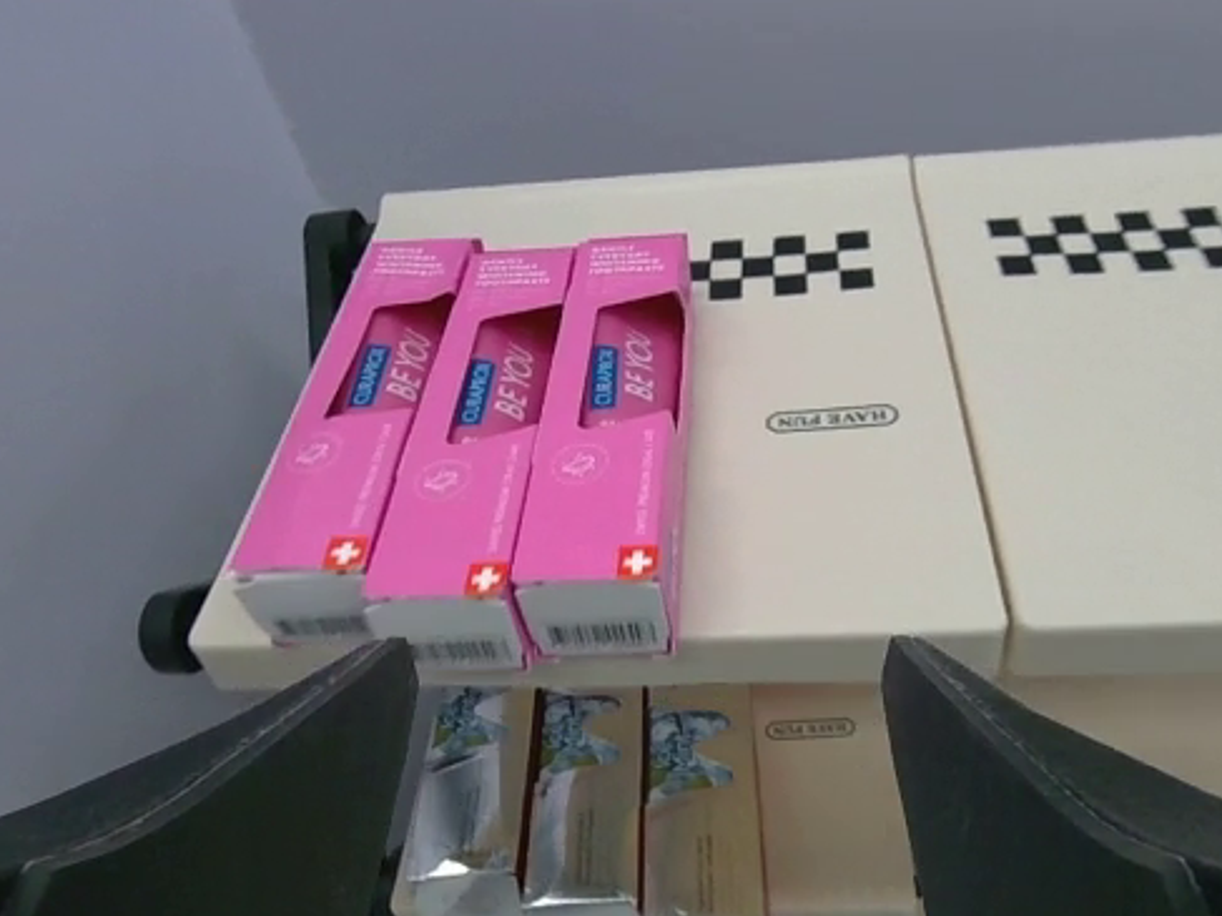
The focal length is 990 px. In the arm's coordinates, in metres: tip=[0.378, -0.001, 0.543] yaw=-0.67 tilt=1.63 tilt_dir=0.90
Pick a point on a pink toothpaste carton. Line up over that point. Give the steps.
Pink toothpaste carton: at (447, 543)
Going straight down, the gripper lands at: (682, 910)
Error right in the image ≈ -0.056 m
Error up in the image ≈ 0.080 m
Image right, in the arm's axes = (cos(yaw), sin(yaw)) = (cos(-0.67), sin(-0.67)) = (0.784, -0.621)
Image up, in the arm's axes = (-sin(yaw), cos(yaw)) = (0.621, 0.784)
Move = error right · image right + error up · image up = -0.056 · (0.784, -0.621) + 0.080 · (0.621, 0.784) = (0.006, 0.097) m
Goal = tip + move = (0.378, -0.001) + (0.006, 0.097) = (0.384, 0.096) m
Length of the move = √(0.006² + 0.097²) = 0.097 m
Lined up to begin with (within 0.02 m)? 0.097 ≥ 0.02, so no
